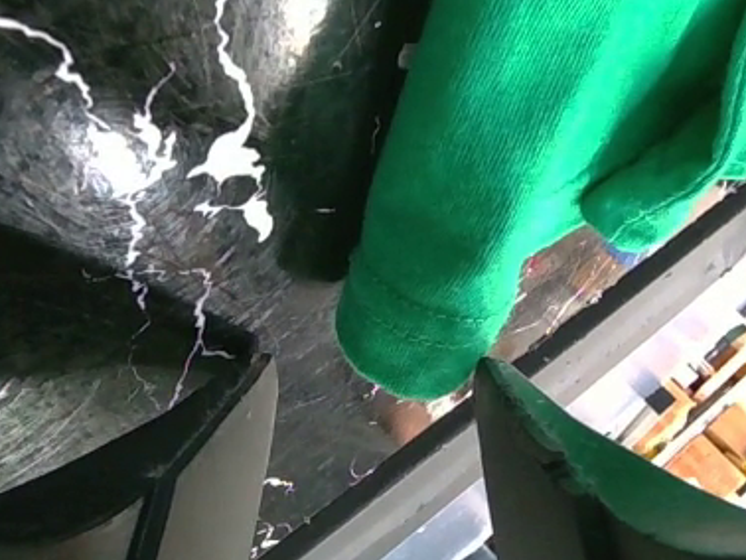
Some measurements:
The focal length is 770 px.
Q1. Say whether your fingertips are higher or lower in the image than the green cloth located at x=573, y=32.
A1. Lower

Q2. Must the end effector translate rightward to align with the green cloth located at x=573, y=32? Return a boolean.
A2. True

